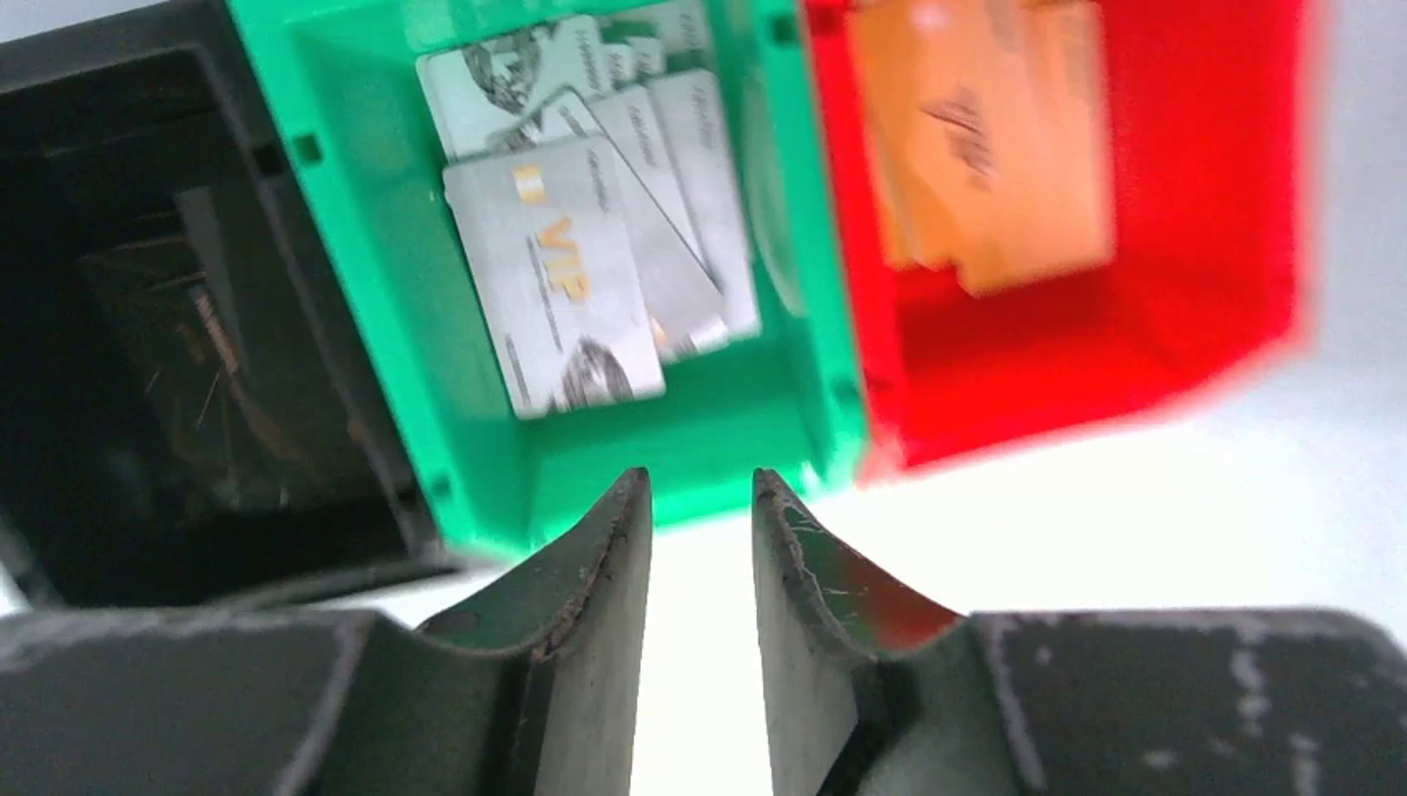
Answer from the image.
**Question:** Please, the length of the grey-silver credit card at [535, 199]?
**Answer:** Maybe 8.6 cm.

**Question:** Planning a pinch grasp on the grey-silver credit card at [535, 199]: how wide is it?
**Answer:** Close to 5.3 cm.

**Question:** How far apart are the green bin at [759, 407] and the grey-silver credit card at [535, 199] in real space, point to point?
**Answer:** Estimated: 10.3 cm.

